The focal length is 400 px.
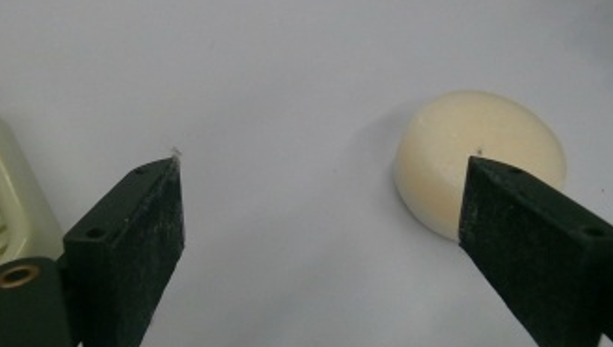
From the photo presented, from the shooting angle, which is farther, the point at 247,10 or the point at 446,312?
the point at 247,10

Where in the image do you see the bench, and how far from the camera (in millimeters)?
(286,49), 242 millimeters

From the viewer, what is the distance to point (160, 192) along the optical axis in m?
0.082

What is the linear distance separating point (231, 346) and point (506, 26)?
25.6 cm

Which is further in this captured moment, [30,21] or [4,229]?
[30,21]

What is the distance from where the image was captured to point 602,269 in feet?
0.227

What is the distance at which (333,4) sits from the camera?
27.1cm

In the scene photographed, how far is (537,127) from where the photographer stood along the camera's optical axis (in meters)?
0.175

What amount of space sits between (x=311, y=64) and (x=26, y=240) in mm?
168

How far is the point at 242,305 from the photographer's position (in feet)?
0.520

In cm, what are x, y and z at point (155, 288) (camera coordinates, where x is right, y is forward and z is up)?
(-3.0, 7.9, -2.3)

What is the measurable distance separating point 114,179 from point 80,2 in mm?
149

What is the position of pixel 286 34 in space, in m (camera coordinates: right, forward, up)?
(-0.013, 0.250, 0.088)

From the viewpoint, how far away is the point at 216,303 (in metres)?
0.158

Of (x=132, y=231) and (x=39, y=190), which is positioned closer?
(x=132, y=231)

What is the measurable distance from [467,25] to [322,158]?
14.9 cm

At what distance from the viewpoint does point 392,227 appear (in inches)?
7.18

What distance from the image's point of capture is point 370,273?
17.0 centimetres

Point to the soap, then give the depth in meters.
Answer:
(463, 132), 0.170 meters
